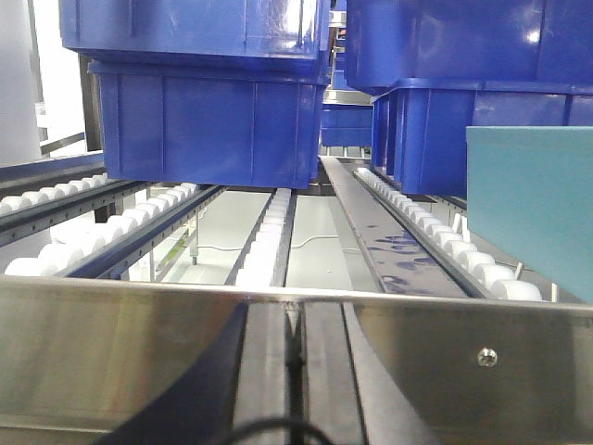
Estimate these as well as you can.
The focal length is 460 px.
I wonder if the point at (283,126) is further away from the camera than the point at (88,39). Return a boolean.
Answer: true
I wonder if the point at (169,349) is further away from the camera than the pale bin seen at (533,209). Return a boolean.
Answer: false
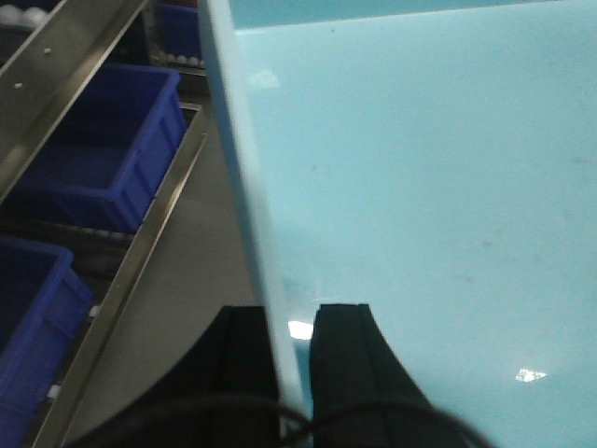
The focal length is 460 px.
I wonder if the rack seen at (120,281) is further away from the camera than the pale blue bin seen at (420,187). Return a boolean.
Answer: true
I wonder if the point at (83,284) is further away from the camera than the point at (239,375). Return a boolean.
Answer: true
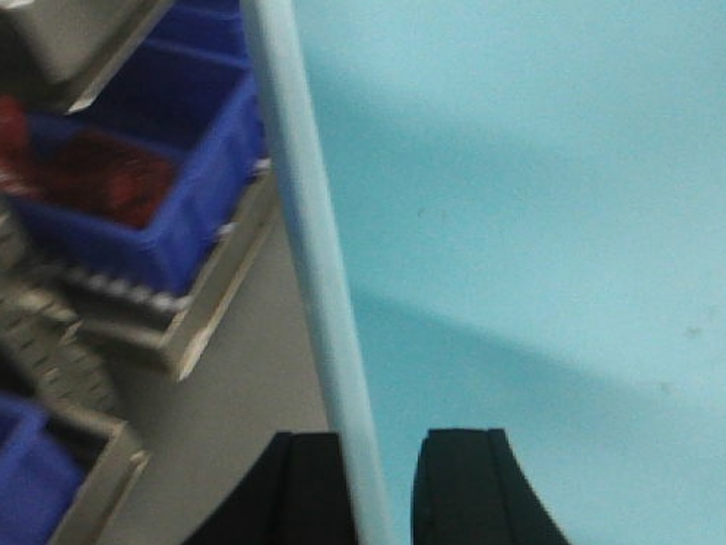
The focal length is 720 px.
I wonder if the point at (663,265) is further away from the camera than the floor seen at (241,377). Return a boolean.
Answer: false
I wonder if the point at (625,512) is further away from the camera than the point at (349,15). Return a boolean.
Answer: false
